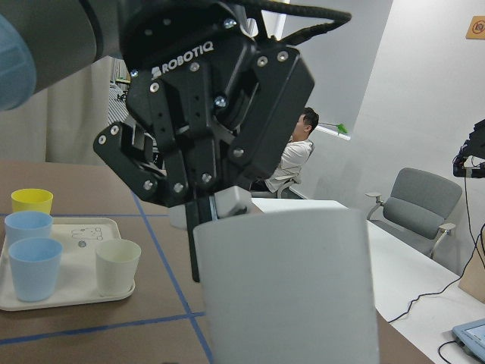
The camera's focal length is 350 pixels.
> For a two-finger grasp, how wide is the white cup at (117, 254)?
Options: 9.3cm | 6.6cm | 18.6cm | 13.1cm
6.6cm
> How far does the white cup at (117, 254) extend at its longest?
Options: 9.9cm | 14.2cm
9.9cm
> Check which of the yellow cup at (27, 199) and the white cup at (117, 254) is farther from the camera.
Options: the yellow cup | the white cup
the yellow cup
